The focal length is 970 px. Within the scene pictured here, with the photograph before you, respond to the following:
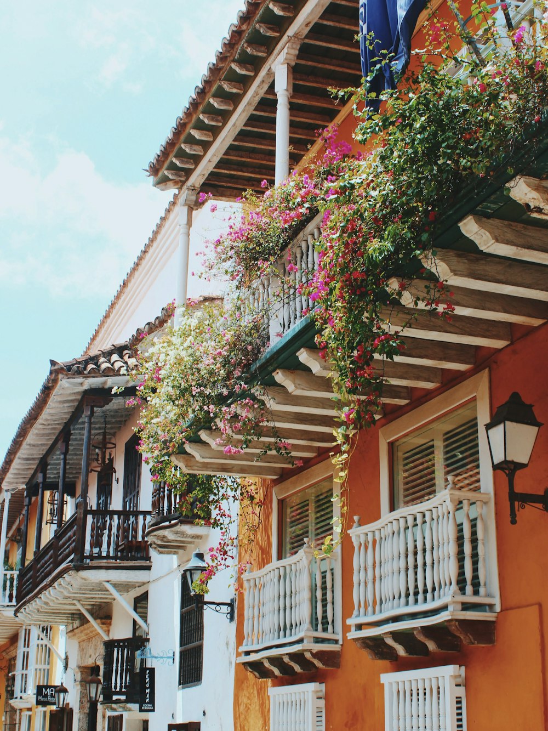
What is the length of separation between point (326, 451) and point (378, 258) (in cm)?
400

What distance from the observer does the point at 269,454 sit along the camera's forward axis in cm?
974

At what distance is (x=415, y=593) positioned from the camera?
7.42m

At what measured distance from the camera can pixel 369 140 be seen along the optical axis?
9156mm

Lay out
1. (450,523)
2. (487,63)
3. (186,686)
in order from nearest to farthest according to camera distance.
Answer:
(487,63) < (450,523) < (186,686)

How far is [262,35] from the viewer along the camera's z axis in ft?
30.0

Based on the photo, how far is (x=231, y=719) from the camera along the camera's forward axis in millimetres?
10594

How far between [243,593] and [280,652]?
2.14 metres

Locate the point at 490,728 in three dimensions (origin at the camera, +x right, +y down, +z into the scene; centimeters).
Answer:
(142, 238, 635)

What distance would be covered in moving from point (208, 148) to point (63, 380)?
4.68 metres

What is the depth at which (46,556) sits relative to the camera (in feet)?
54.4

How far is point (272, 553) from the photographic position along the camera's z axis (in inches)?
399

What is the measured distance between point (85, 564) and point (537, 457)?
858cm

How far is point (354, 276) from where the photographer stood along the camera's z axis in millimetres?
5910

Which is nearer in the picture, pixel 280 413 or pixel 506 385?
pixel 506 385

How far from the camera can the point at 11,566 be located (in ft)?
90.8

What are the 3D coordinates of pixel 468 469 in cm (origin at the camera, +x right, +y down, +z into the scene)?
(145, 77, 725)

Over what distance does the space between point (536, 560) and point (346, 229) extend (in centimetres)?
244

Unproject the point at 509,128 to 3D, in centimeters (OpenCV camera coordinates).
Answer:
(120, -121, 496)

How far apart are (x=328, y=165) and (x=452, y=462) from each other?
2460mm

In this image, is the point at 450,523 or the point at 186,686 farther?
the point at 186,686

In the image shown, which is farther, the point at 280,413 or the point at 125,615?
the point at 125,615

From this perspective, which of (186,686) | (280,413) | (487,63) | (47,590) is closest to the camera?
(487,63)
